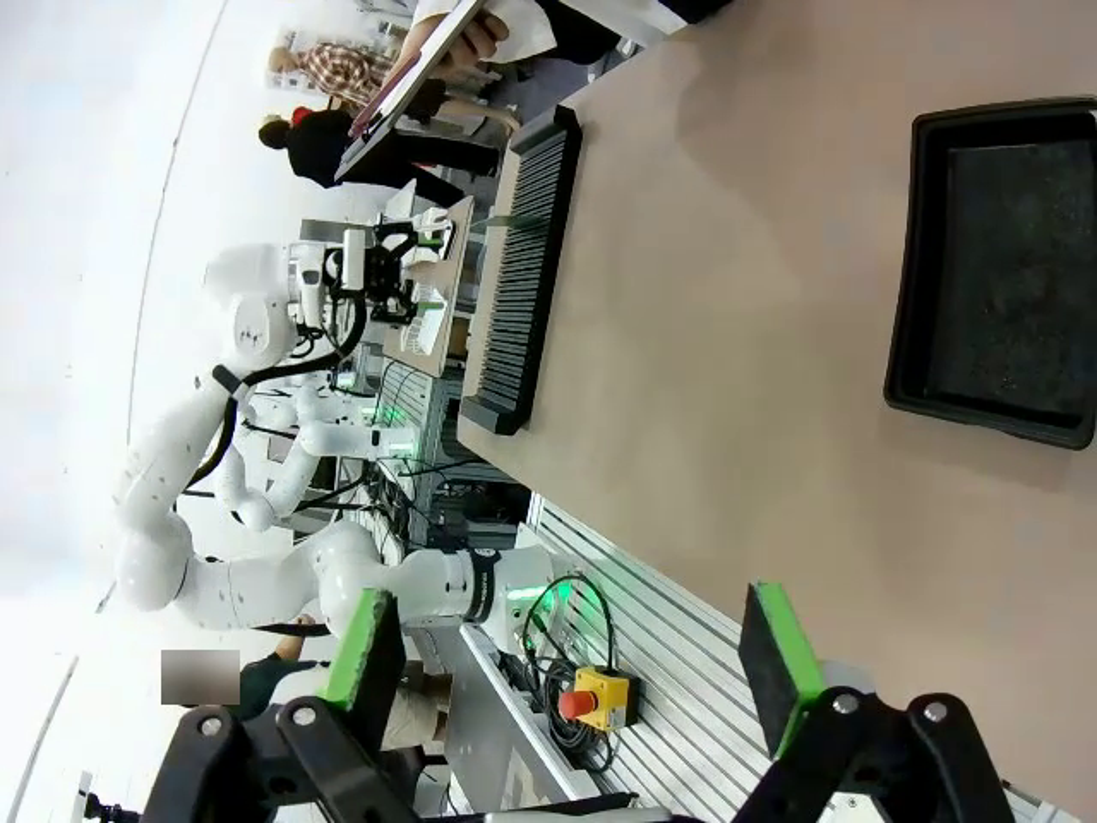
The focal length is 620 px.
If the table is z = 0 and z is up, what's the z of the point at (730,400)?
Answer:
0.0cm
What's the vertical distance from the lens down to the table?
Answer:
35.1cm
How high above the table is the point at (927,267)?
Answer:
2.0cm
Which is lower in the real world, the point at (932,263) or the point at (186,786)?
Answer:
the point at (932,263)
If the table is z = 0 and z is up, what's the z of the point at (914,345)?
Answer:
2.2cm
